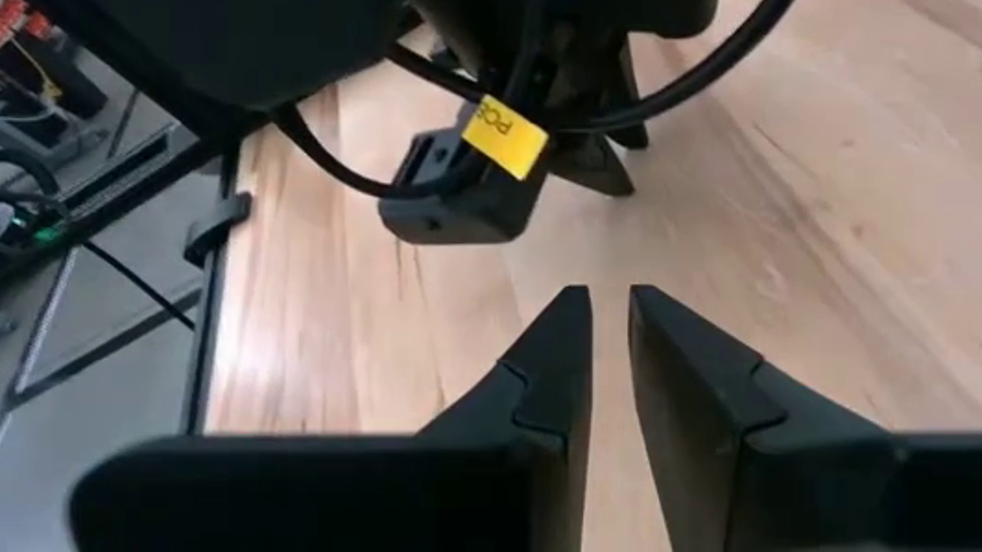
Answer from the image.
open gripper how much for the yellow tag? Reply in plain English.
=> To grasp the yellow tag, the gripper must open about 16 mm.
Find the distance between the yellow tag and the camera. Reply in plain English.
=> The distance from the camera to the yellow tag comes out to 172 mm.
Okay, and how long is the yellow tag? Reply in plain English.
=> Based on the photo, the length of the yellow tag is estimated at 22 mm.
